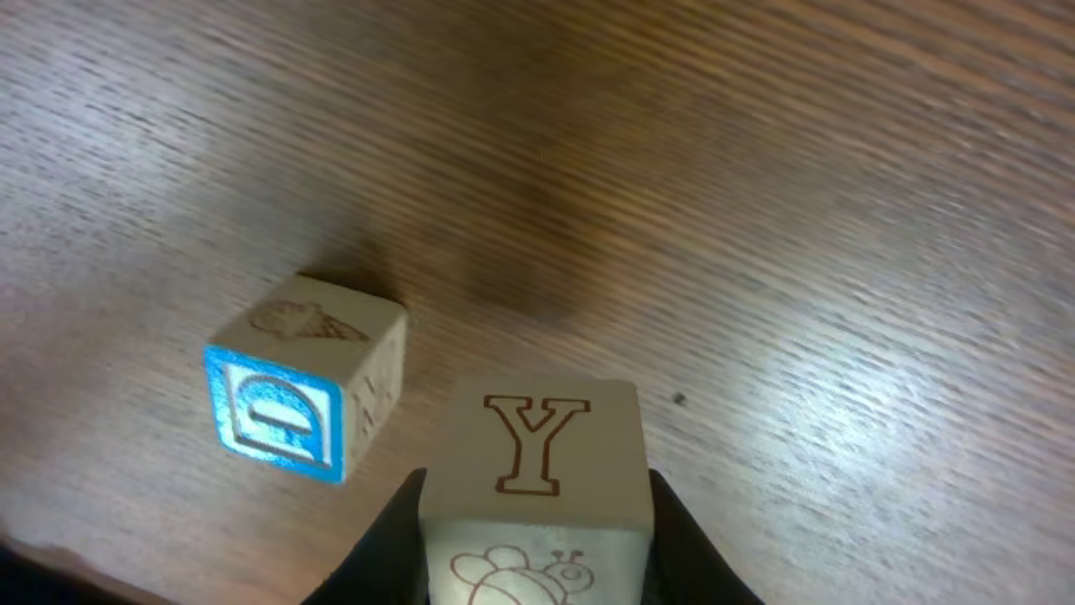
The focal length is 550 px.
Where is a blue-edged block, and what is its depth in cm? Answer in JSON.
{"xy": [277, 405], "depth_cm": 10.7}
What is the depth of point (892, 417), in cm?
11.6
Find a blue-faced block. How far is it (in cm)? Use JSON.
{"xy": [304, 360], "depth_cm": 10.5}
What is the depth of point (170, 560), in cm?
21.2
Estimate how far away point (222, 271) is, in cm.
13.5
